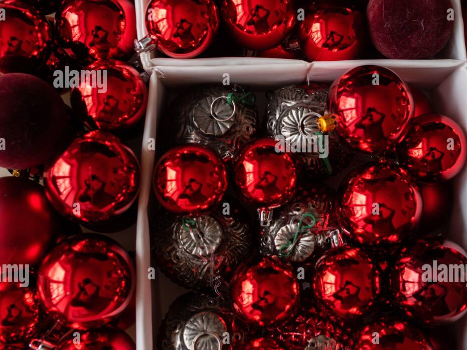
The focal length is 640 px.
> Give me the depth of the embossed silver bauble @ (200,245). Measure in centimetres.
42.7 cm
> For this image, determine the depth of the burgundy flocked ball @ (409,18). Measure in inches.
17.3 in
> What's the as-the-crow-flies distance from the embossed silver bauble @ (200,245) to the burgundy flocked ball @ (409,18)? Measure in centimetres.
21.2 cm
